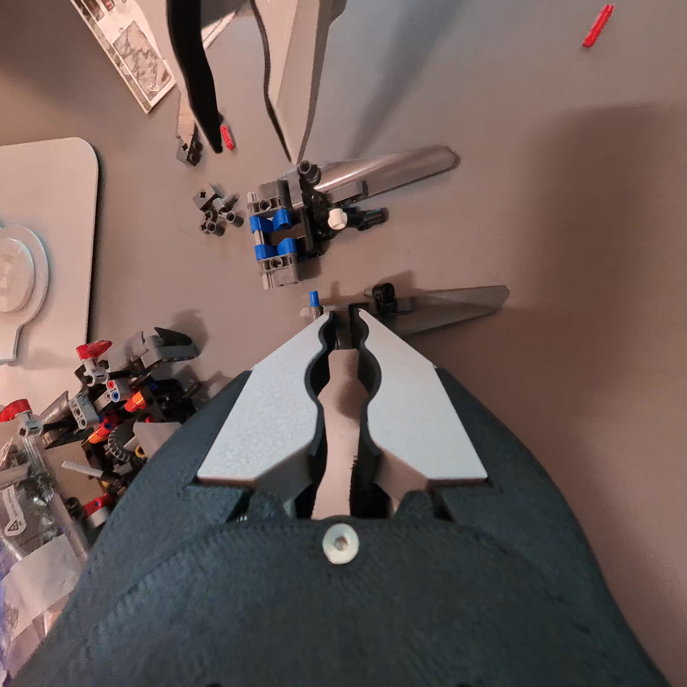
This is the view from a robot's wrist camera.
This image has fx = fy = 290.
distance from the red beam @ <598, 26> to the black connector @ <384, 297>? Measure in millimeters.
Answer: roughly 153 mm
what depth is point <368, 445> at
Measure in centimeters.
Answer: roughly 7.1 cm
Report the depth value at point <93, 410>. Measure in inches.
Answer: roughly 7.6 in
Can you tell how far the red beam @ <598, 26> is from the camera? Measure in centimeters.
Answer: roughly 12.9 cm
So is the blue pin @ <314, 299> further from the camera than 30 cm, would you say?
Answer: no
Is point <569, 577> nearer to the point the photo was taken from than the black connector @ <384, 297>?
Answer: yes
